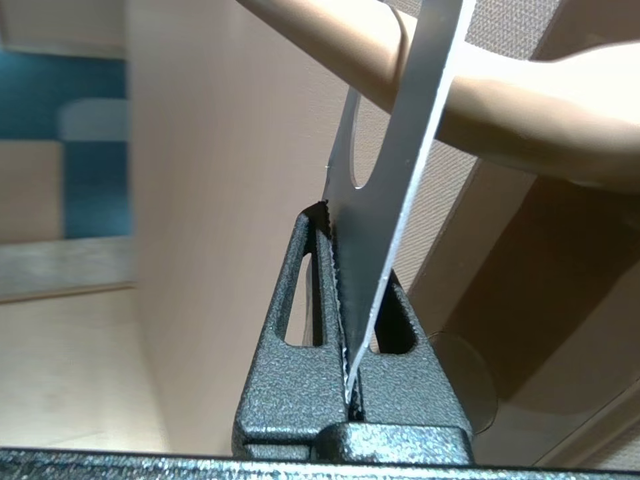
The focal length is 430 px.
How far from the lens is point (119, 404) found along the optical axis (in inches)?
39.47

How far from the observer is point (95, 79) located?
7.629 ft

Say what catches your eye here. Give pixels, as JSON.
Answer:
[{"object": "sign", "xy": [375, 226]}, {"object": "handle", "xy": [528, 107]}]

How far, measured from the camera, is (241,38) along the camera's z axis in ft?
1.07

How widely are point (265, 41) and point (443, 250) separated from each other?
20.3cm

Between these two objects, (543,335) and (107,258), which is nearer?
(543,335)

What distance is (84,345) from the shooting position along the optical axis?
1.09 m

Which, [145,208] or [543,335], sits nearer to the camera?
[543,335]

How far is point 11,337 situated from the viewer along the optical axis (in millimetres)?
1051

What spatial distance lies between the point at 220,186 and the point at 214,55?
0.392 feet

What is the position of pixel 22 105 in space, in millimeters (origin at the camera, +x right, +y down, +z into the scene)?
(-1394, -629, 1913)

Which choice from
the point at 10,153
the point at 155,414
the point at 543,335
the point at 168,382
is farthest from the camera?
the point at 10,153

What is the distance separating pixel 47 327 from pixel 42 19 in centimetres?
212.9

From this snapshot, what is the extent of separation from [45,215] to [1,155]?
0.43 meters

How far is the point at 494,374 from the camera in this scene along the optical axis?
5.88 inches

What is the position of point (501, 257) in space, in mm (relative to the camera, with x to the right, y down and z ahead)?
(59, 6, 145)

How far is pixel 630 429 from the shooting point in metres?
0.13

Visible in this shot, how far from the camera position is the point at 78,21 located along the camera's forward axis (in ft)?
8.02
